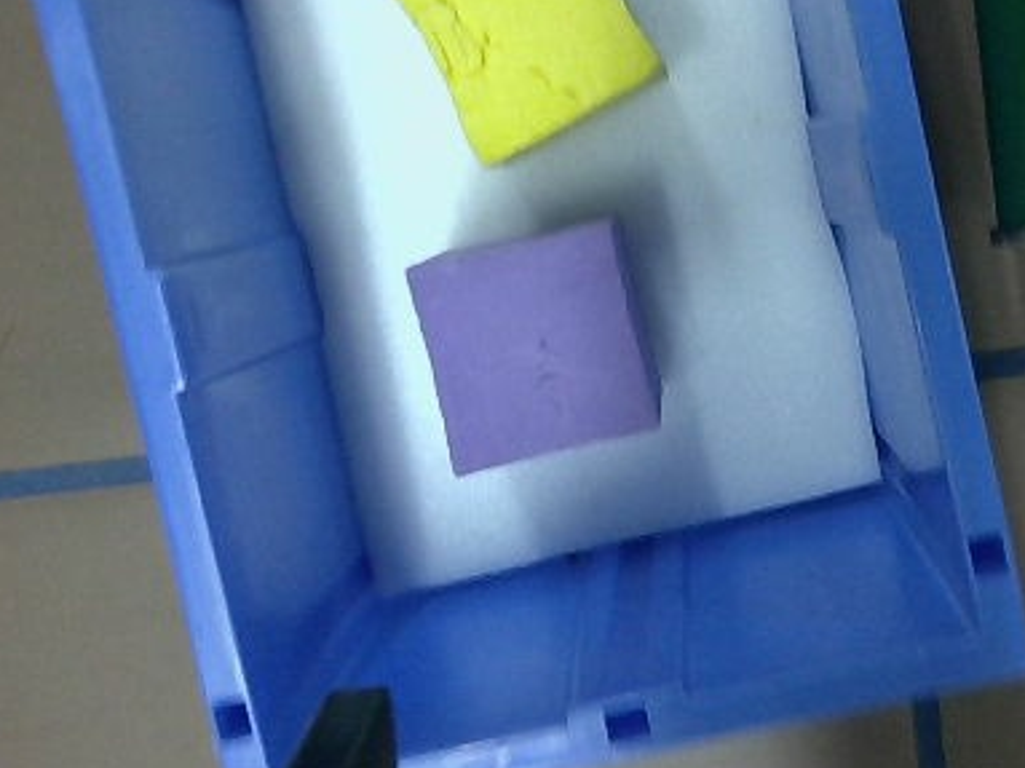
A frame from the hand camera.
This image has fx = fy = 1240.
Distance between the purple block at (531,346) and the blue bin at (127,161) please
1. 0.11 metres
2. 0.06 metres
1
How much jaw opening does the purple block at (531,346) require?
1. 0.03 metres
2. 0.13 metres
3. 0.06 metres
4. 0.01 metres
3
